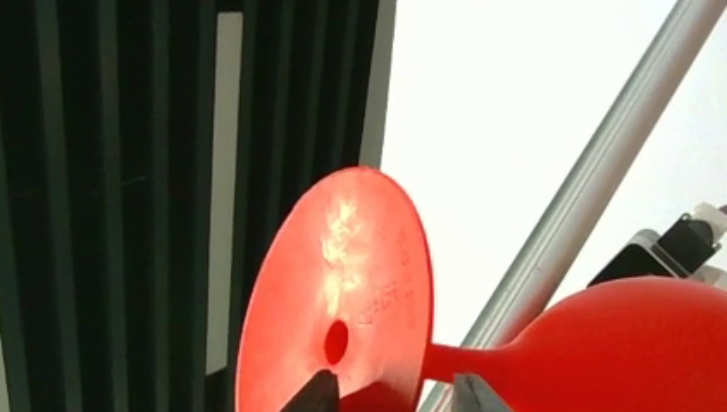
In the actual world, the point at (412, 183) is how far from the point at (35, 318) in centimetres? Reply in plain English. Straight-line distance, the point at (412, 183) to the point at (35, 318): 139 centimeters.
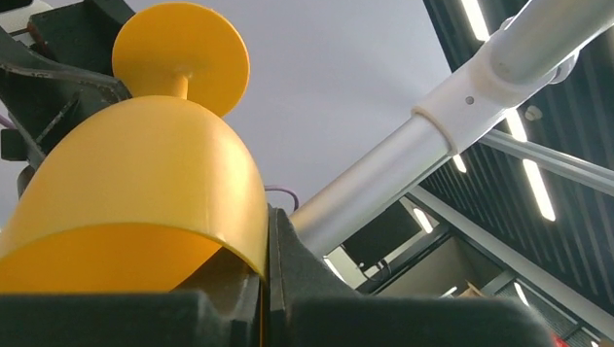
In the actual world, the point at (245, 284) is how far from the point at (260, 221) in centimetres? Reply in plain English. Straight-line distance, the point at (245, 284) to the point at (260, 221): 3 centimeters.
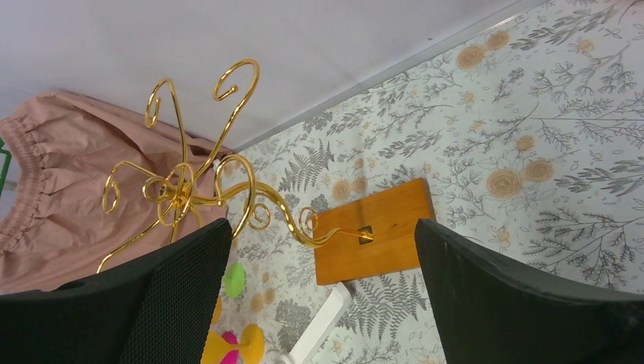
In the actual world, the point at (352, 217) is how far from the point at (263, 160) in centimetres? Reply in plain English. Straight-line distance, the point at (352, 217) to the point at (263, 160): 32 centimeters.
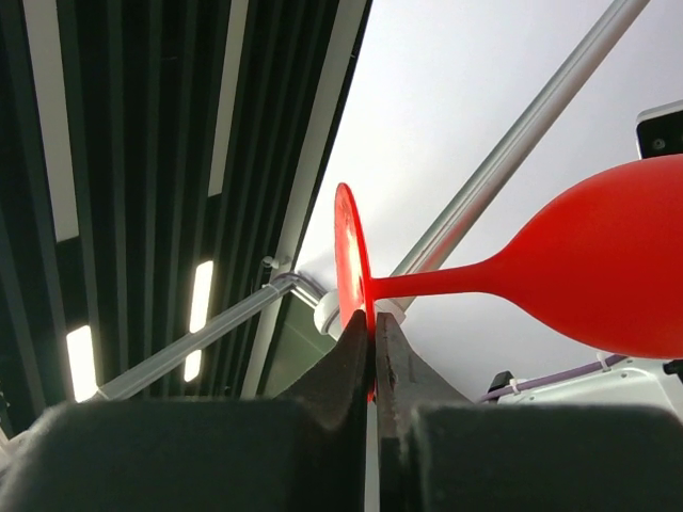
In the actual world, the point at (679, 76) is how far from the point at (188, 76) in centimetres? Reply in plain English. Straight-line distance, the point at (679, 76) to the point at (188, 76): 177 centimeters.
